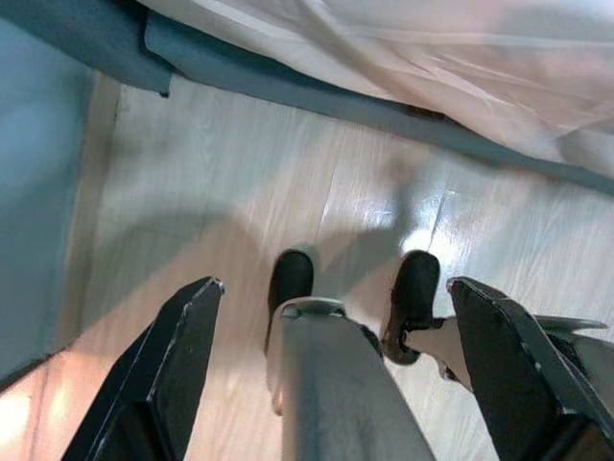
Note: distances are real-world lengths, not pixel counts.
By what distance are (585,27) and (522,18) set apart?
3.2cm

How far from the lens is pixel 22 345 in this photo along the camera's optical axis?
55.4 centimetres

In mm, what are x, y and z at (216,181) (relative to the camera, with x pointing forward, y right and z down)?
(638, -153, -80)

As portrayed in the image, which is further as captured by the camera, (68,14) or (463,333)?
(68,14)

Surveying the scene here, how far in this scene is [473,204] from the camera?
0.656 metres

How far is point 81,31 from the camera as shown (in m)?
0.379

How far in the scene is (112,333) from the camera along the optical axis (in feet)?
2.141

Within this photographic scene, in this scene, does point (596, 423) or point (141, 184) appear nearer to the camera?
point (596, 423)

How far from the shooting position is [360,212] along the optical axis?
0.651m

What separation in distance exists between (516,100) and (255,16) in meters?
0.195

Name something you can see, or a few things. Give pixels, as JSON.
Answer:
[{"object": "silver leg", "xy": [336, 385]}]

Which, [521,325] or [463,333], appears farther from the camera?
[463,333]

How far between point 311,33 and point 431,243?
0.466 metres

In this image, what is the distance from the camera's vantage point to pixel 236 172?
638 mm

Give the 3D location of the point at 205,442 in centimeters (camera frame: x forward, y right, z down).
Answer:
(67.0, -18.0, 36.5)

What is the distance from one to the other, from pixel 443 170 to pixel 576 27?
45.4 centimetres

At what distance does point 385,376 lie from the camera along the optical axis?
22.0 centimetres

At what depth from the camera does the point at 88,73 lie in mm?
517
